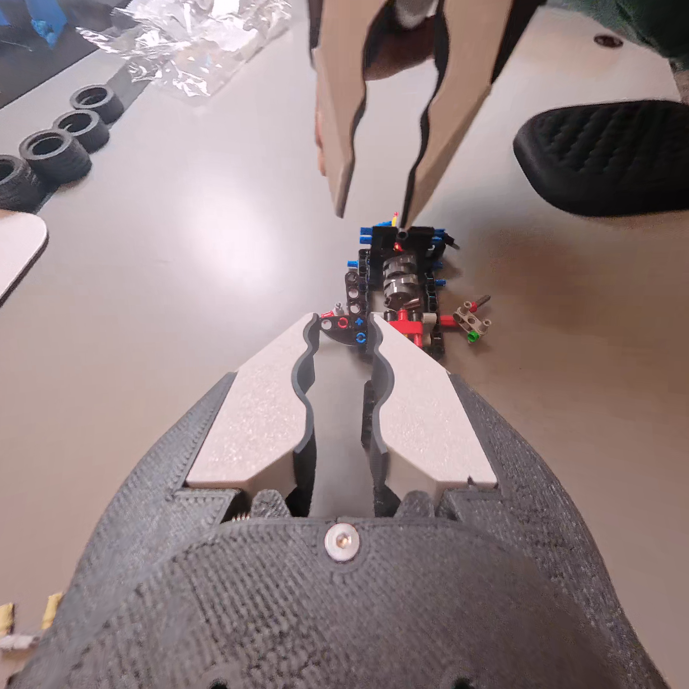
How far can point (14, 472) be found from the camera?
0.167 metres

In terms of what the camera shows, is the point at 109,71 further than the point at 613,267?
Yes

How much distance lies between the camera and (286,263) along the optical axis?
0.742ft

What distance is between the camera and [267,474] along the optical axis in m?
0.065

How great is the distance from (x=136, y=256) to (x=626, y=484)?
14.30 inches

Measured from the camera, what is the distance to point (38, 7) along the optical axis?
29.6cm

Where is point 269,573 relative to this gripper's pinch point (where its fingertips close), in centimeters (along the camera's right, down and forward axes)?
(-1.2, 5.1, -10.6)

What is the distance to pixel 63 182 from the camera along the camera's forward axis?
0.259 metres

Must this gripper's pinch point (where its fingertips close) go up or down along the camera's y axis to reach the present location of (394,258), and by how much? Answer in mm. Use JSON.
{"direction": "up", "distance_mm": 40}

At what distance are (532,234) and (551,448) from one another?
168 millimetres

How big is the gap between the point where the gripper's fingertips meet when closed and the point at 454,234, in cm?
14.5

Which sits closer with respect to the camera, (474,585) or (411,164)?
(474,585)

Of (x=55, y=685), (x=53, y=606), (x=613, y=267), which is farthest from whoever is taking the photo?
(x=613, y=267)

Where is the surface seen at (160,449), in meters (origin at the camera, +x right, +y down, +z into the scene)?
(-0.044, 0.025, 0.070)

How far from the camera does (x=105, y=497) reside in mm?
162

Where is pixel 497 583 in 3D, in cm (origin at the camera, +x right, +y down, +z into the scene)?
(2.4, 3.8, 4.5)

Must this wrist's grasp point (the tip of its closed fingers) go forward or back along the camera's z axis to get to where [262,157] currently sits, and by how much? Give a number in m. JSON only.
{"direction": "forward", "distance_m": 0.122}

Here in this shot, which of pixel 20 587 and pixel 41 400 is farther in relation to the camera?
pixel 41 400

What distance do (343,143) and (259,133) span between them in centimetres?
21.7

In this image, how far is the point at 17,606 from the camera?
0.470ft

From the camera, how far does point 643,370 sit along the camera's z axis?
0.626 ft

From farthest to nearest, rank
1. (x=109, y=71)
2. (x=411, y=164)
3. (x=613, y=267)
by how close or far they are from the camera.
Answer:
(x=109, y=71), (x=411, y=164), (x=613, y=267)

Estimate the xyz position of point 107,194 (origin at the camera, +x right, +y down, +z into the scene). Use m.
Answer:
(-0.209, -0.133, 0.255)

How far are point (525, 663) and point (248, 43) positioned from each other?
51.1cm

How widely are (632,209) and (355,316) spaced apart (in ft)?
0.838

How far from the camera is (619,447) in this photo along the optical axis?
172 millimetres

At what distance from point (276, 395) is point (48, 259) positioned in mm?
267
